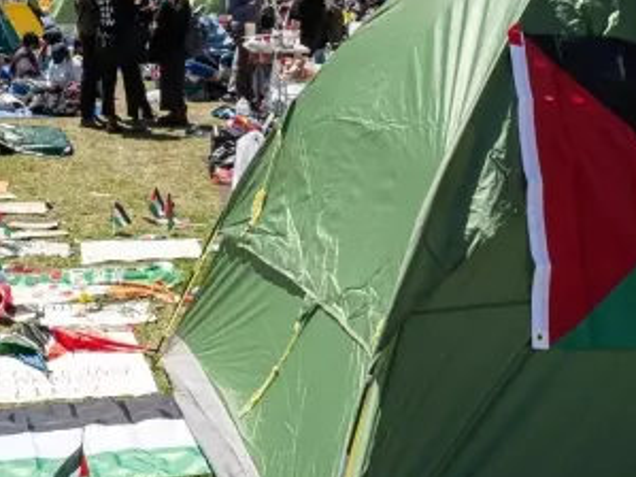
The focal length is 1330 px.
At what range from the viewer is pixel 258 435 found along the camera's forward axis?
515 centimetres

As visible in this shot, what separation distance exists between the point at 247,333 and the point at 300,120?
96 cm

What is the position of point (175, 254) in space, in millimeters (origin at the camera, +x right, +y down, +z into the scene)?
(-989, 111, 9313)

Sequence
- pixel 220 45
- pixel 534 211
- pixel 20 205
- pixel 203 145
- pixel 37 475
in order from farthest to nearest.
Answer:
pixel 220 45, pixel 203 145, pixel 20 205, pixel 37 475, pixel 534 211

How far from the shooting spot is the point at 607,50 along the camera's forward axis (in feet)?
15.1

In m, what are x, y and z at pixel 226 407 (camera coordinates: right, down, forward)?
(-0.39, 0.72, 5.66)

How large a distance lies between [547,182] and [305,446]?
126 cm

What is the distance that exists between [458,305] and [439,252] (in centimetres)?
19

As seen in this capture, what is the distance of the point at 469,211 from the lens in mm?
4437

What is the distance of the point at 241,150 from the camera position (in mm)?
10082

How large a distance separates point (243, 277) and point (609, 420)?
2.12 m

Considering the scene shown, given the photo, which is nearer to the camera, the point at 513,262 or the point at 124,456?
the point at 513,262

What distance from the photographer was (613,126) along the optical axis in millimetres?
4524

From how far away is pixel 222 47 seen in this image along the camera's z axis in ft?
69.0

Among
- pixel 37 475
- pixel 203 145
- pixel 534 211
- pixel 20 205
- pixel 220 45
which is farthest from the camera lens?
pixel 220 45

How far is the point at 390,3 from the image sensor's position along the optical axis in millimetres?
5835

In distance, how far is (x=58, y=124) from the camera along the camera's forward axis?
50.8 feet

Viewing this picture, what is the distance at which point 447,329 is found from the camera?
4.41 m

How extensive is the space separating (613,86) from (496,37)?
1.44 ft

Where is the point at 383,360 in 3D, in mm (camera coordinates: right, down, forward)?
(215, 397, 4332)

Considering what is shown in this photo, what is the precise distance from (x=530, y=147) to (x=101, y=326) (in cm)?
376

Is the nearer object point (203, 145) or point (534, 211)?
point (534, 211)

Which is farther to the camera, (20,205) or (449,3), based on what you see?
(20,205)
